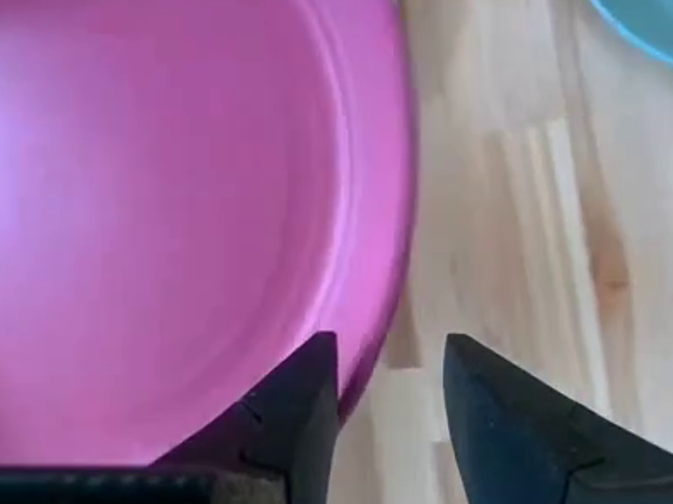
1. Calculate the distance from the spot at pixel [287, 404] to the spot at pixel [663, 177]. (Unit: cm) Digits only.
23.8
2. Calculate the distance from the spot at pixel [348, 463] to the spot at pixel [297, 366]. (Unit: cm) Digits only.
24.1
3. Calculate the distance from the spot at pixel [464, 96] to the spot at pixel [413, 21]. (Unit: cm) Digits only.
5.0
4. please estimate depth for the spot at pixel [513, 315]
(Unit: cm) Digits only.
27.2
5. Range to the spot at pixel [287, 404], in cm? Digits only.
7.4
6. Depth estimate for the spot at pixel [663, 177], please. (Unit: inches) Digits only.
9.7
